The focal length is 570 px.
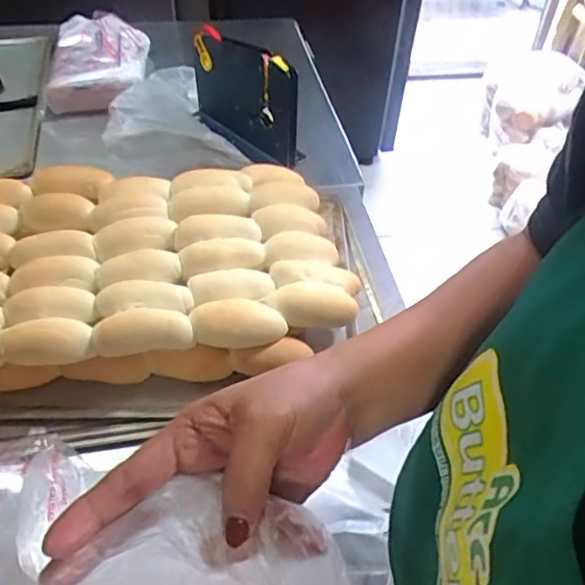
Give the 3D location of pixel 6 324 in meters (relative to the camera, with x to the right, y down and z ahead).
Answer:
(-0.258, 0.028, 0.510)

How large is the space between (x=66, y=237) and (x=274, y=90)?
34.7 centimetres

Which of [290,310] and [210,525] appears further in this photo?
[290,310]

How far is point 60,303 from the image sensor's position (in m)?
0.523

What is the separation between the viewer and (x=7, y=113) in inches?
33.47

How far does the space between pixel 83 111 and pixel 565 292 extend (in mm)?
816

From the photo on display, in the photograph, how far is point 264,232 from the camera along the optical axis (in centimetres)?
60.9

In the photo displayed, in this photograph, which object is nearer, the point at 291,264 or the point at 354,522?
the point at 354,522

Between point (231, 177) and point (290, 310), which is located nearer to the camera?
point (290, 310)

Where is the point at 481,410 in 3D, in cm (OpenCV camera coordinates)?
(8.6, 5.4, 25.8)

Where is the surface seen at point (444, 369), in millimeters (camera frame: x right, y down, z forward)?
(91, 46, 338)

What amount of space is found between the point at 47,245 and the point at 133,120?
287 mm

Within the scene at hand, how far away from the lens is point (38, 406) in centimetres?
52.1

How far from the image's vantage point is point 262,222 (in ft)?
2.026

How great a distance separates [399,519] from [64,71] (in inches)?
31.42

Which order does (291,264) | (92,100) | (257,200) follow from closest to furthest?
(291,264) < (257,200) < (92,100)

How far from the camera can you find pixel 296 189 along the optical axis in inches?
26.19

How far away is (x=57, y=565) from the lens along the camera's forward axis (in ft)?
0.829

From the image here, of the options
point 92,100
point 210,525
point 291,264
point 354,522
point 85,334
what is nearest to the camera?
point 210,525

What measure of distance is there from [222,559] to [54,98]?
795 mm

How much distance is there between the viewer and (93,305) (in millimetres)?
531

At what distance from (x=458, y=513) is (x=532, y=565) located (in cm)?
8.1

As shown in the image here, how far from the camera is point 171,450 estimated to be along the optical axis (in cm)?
27.6
